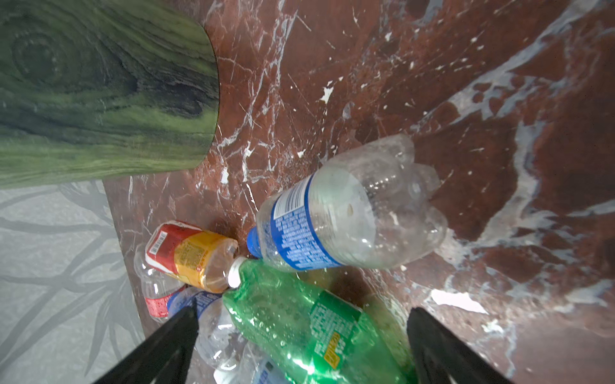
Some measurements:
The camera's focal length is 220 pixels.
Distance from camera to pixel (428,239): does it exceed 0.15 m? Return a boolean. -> false
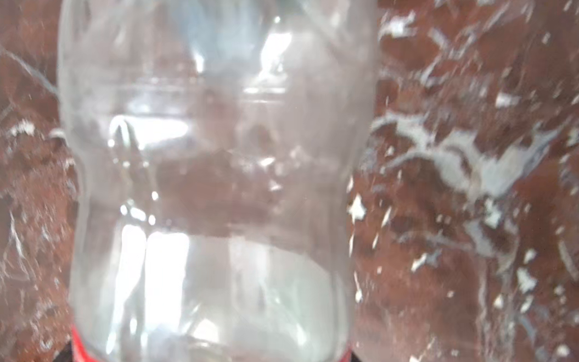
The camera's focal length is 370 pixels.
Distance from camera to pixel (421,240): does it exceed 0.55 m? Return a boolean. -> false
